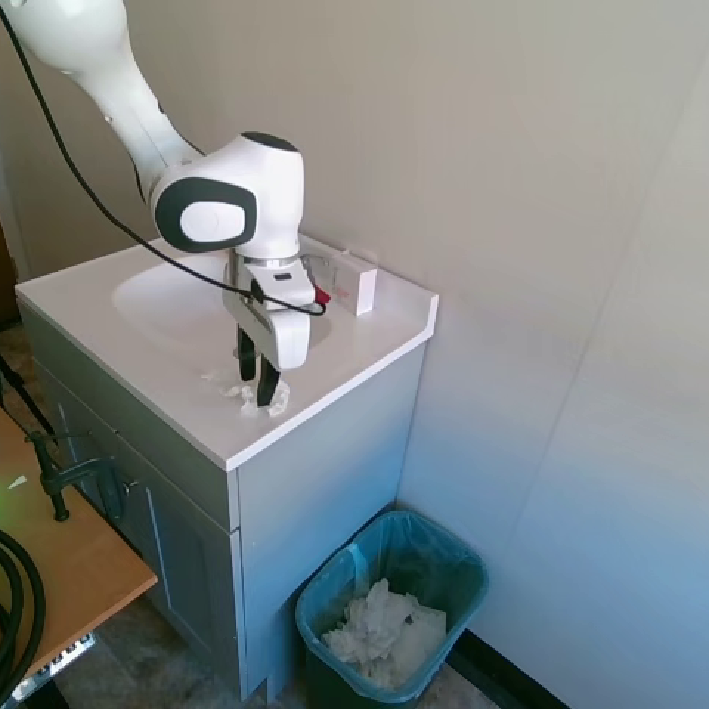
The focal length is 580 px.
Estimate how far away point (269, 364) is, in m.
0.736
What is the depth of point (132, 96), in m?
0.635
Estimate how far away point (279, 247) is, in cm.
67.4
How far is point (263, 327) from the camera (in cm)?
71.0
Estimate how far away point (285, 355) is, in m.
0.682
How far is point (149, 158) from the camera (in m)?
0.680
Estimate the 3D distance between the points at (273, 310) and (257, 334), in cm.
7.3
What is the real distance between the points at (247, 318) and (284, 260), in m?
0.108
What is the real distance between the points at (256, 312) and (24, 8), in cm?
38.5
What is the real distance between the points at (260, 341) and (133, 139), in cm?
27.9
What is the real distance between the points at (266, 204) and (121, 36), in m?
0.210
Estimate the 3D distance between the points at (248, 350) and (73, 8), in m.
0.457
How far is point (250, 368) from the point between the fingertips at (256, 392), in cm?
3.8
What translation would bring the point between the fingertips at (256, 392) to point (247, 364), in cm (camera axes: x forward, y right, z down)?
0.9, -1.4, -4.0
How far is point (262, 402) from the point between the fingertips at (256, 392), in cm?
4.4
